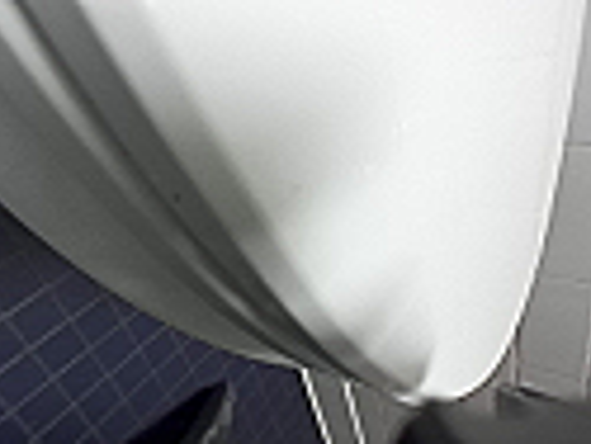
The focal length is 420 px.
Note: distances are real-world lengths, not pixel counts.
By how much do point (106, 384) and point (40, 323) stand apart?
135 mm

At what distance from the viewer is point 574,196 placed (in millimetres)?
442

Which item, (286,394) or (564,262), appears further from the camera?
(286,394)

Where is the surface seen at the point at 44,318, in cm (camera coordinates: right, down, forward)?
(-30.1, 11.6, 49.7)

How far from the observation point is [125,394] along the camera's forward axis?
0.591 meters

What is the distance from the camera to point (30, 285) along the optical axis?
18.94 inches

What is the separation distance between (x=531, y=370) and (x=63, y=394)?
62.2cm

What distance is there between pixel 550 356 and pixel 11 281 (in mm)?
667

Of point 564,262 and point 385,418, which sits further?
point 385,418

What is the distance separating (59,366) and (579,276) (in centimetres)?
62.5

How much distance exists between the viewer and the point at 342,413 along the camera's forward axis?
3.105 feet

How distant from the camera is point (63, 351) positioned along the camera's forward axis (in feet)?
1.698

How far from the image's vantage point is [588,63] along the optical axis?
384 mm

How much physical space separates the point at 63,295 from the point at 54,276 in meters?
0.028

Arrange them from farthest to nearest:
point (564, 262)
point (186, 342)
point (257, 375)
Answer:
point (257, 375)
point (186, 342)
point (564, 262)

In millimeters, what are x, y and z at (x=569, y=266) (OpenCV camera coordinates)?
(309, 51, 479)

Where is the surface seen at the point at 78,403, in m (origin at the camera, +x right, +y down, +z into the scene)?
(-0.284, 0.238, 0.538)

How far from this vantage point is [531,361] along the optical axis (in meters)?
0.572

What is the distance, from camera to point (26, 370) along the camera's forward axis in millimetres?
485

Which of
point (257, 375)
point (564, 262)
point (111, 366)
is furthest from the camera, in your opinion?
point (257, 375)

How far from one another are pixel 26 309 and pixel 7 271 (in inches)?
1.98

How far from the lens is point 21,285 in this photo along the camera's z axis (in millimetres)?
473
